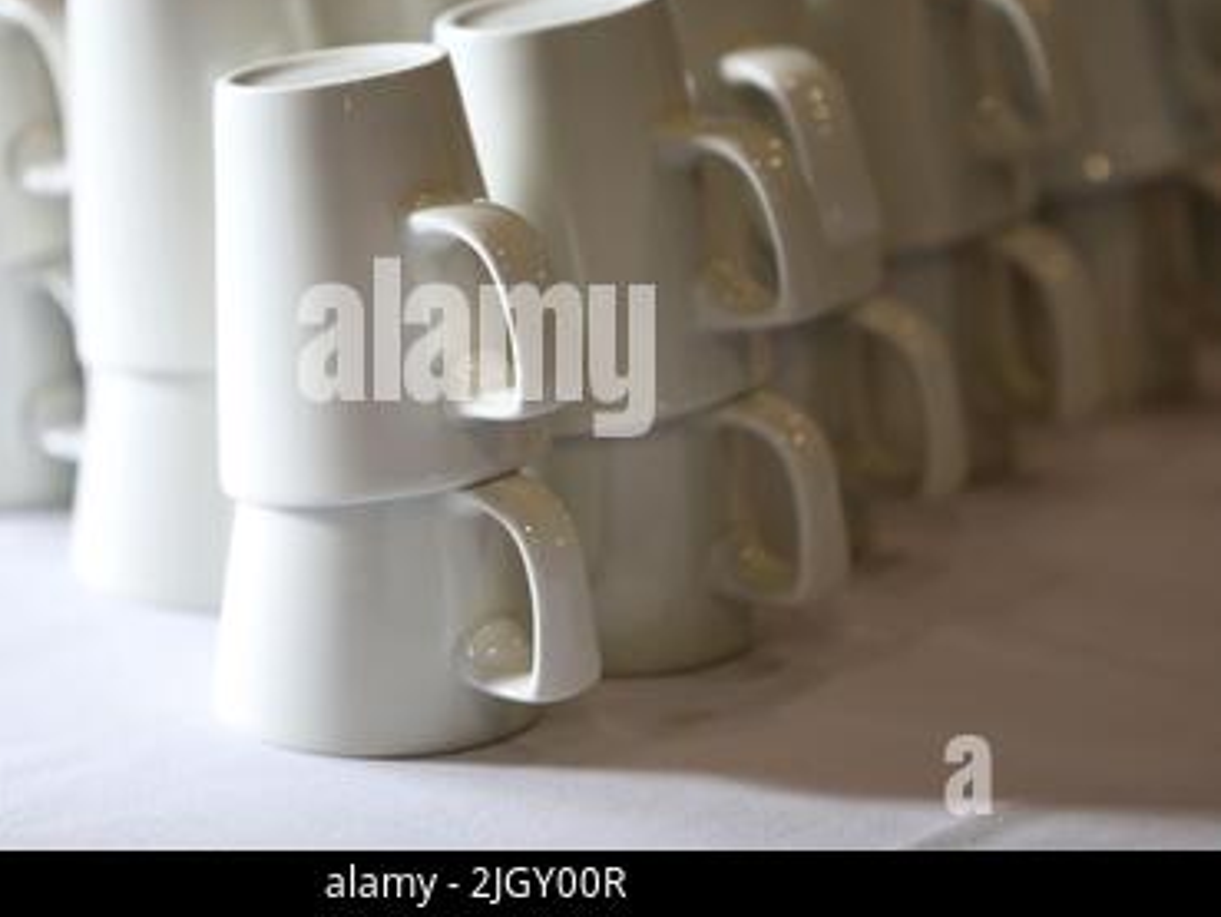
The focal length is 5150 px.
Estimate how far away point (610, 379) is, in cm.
124.0
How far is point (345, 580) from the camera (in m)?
1.212
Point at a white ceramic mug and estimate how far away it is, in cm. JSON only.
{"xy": [329, 249], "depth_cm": 118.8}
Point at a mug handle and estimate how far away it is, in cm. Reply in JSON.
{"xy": [547, 594], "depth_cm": 119.0}
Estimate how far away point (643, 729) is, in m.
1.241
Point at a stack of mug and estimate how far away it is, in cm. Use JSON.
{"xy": [359, 441], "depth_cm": 119.3}
